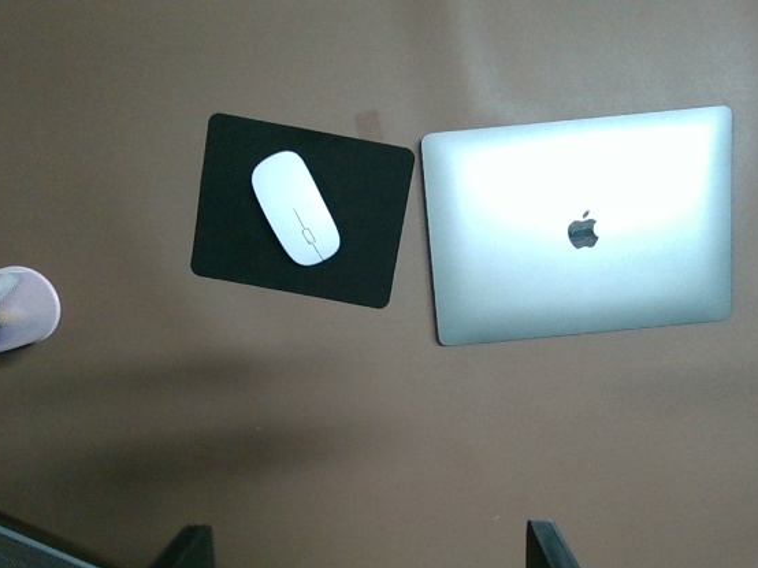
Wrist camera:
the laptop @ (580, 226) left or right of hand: Right
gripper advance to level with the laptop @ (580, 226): 0.378 metres
